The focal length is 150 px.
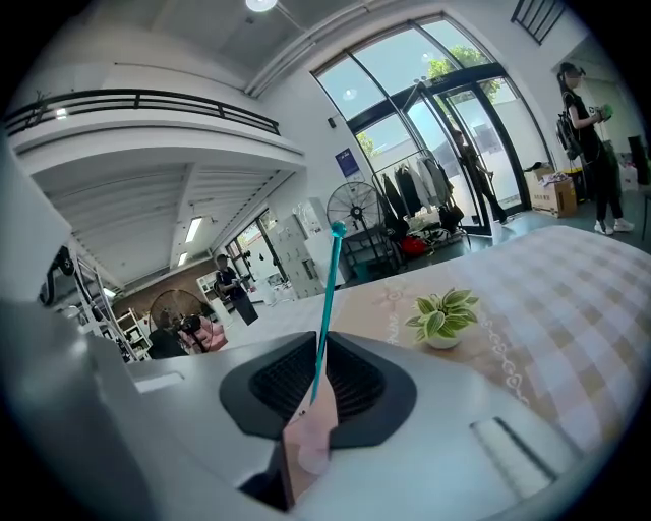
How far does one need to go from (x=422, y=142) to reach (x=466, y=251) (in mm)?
1917

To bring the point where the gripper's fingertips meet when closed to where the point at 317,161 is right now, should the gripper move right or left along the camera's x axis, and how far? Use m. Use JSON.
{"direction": "left", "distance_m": 0.146}

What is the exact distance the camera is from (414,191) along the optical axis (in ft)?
6.433

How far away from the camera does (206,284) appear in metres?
4.640

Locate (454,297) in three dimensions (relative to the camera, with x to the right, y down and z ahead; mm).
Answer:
(172, 55, 166)

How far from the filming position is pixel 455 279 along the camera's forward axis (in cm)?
30.7

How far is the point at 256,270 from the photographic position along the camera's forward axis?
4.904 meters

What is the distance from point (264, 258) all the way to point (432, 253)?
4326mm

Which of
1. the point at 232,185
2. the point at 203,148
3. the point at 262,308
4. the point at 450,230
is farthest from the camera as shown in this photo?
the point at 262,308

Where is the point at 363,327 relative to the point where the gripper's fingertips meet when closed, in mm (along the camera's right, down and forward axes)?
(92, 108, 216)

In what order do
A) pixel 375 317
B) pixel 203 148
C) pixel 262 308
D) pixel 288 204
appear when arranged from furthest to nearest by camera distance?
pixel 262 308 > pixel 288 204 > pixel 203 148 > pixel 375 317

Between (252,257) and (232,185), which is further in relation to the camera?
(252,257)

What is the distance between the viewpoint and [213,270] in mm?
4932

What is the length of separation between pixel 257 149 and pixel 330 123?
1.405 meters

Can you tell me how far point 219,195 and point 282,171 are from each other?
1404mm

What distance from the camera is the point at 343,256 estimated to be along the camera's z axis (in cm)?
274.6

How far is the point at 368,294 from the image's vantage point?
452 millimetres

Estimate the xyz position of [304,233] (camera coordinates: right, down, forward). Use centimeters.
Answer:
(-41.1, -44.2, 291.2)

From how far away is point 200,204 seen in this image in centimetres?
244.0

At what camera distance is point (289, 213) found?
3.301 meters

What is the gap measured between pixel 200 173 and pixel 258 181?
136.8cm

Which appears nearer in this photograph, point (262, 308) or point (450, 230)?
point (450, 230)

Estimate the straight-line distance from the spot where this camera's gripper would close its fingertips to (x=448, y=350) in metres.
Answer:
0.217

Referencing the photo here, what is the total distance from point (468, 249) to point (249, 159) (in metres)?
3.280

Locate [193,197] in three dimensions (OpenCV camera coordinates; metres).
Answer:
(-2.358, -1.044, 2.124)

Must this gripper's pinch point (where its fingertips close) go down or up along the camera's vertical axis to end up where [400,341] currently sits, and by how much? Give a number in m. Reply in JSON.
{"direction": "down", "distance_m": 0.099}

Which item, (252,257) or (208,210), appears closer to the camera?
(208,210)
